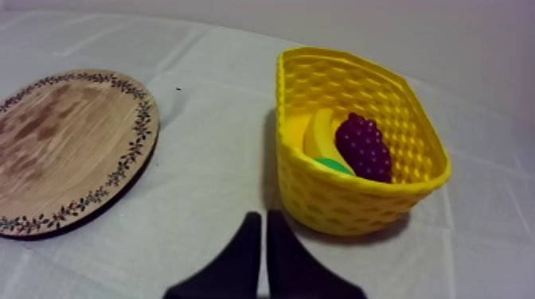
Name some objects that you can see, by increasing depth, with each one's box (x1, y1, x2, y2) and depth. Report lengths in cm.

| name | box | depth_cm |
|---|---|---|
| yellow basket | [276, 48, 451, 235] | 25.7 |
| green plastic fruit | [315, 158, 353, 176] | 32.7 |
| round wooden board | [0, 69, 159, 236] | 33.1 |
| purple grape bunch | [335, 113, 392, 183] | 36.1 |
| yellow banana | [303, 109, 353, 173] | 36.1 |

